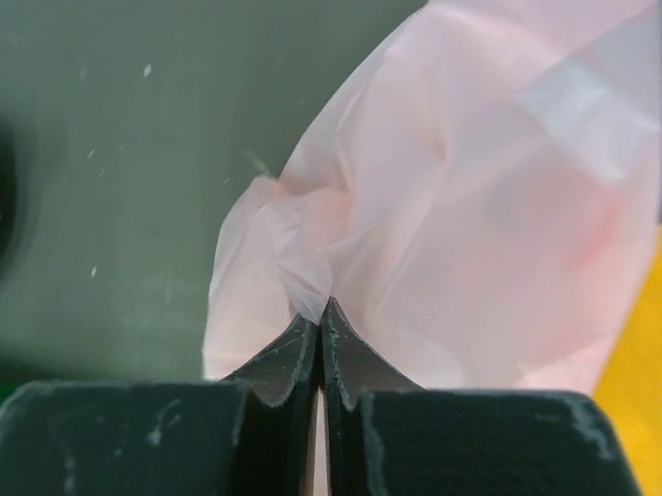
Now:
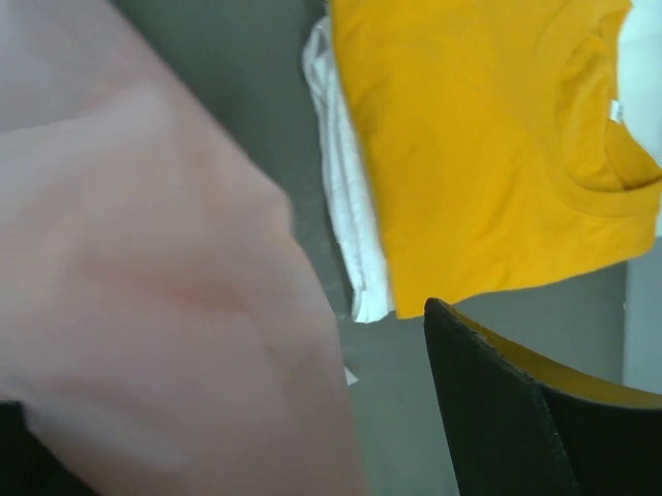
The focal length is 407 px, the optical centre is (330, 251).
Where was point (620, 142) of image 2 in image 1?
out of view
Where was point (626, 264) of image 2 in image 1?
out of view
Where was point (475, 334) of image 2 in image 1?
on the gripper
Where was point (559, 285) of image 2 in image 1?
out of view
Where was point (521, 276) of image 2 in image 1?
out of view
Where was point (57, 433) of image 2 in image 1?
on the gripper
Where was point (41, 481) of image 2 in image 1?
on the gripper
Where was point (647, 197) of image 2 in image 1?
out of view
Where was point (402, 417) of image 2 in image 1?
out of view
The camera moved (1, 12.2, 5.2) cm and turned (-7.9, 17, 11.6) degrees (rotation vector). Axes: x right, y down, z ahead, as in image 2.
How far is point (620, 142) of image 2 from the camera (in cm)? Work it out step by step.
Same point in image 1: out of view, so can't triangulate
Depth: about 31.7 cm
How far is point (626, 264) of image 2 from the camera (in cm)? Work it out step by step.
Same point in image 1: out of view, so can't triangulate
Depth: about 37.1 cm
